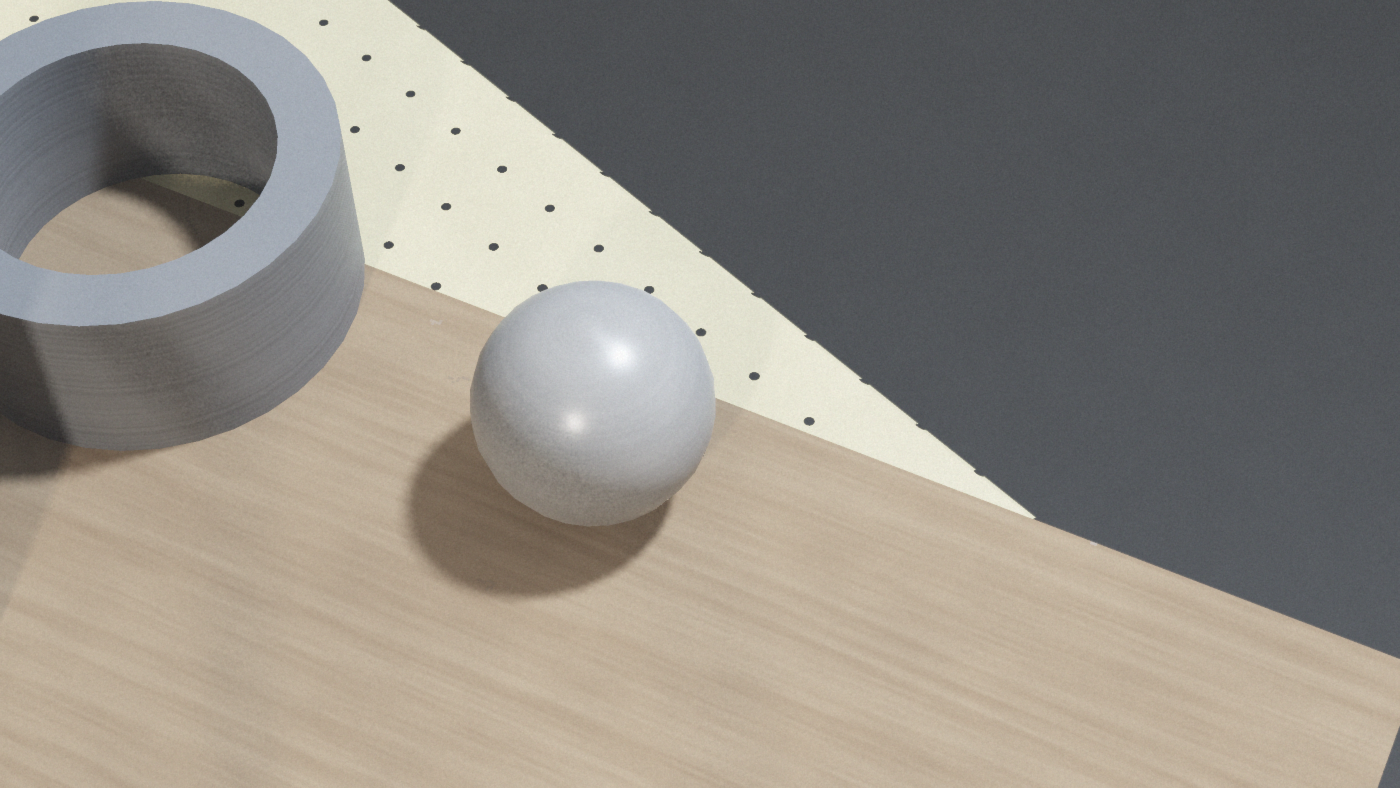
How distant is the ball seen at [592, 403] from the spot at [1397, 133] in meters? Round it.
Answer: 1.5 metres
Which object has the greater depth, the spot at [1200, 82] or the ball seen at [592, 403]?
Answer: the spot at [1200, 82]
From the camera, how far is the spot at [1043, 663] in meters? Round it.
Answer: 0.5 metres
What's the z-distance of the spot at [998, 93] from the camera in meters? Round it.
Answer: 1.9 metres
